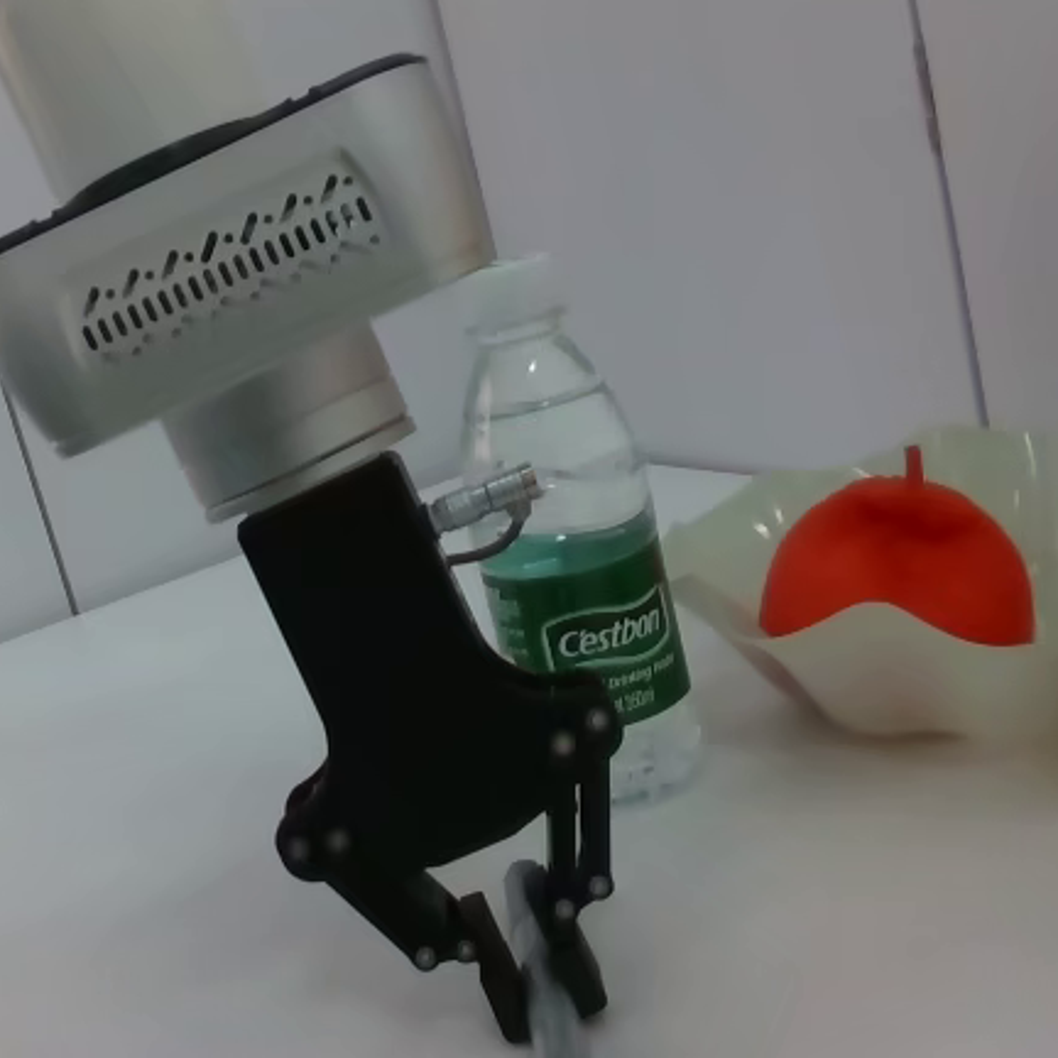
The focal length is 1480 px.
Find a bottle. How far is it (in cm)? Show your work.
Location: (576, 591)
Edges: (508, 264), (623, 803)
Span in the image = √((623 − 508)² + (803 − 264)²) = 551 px
True span ≈ 17.3 cm
Depth = focal length × true span / span in the image = 1480 × 17.3 / 551 = 46.5 cm
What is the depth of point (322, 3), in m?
0.933
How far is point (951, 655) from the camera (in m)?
0.420
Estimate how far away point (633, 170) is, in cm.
83.5
